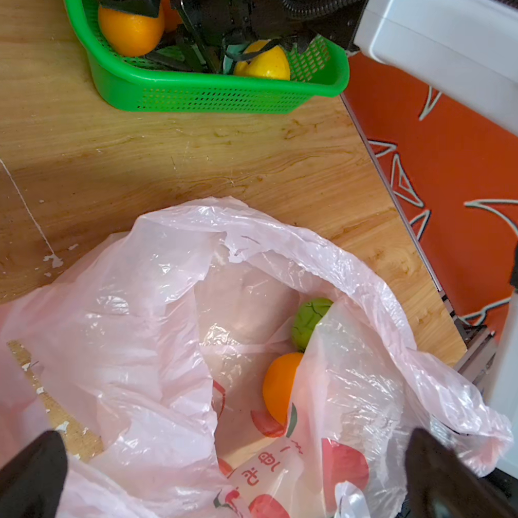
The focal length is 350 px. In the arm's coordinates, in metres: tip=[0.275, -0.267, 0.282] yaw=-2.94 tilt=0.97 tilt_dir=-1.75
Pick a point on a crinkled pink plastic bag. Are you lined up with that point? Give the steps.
Crinkled pink plastic bag: pixel (182, 406)
Going straight down, the gripper lands at: (91, 423)
Error right in the picture ≈ 0.041 m
Error up in the picture ≈ 0.012 m
Picture right, in the arm's axes = (cos(yaw), sin(yaw)) = (cos(-2.94), sin(-2.94)) = (-0.980, -0.200)
Picture up, in the arm's axes = (-sin(yaw), cos(yaw)) = (0.200, -0.980)
Move = error right × picture right + error up × picture up = 0.041 × (-0.980, -0.200) + 0.012 × (0.200, -0.980) = (-0.038, -0.020) m
Goal = tip + move = (0.275, -0.267) + (-0.038, -0.020) = (0.237, -0.287) m
Length of the move = √((-0.038)² + (-0.020)²) = 0.043 m
Lined up (within 0.02 m)? 0.043 ≥ 0.02, so no
